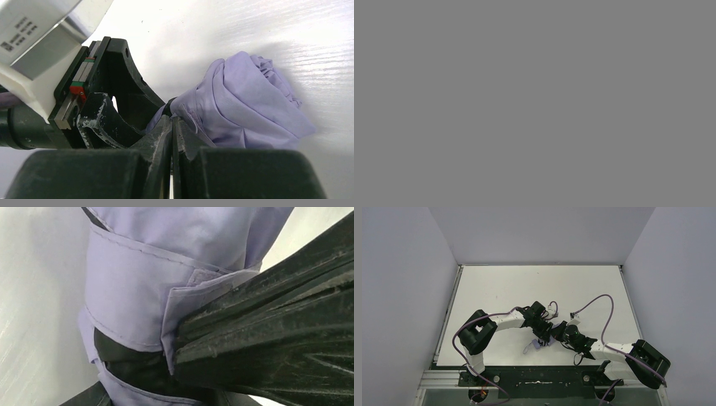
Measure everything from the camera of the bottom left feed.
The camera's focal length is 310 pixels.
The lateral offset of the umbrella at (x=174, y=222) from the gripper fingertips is 0.3 cm to the right.
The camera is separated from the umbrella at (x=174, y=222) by 8.4 cm.
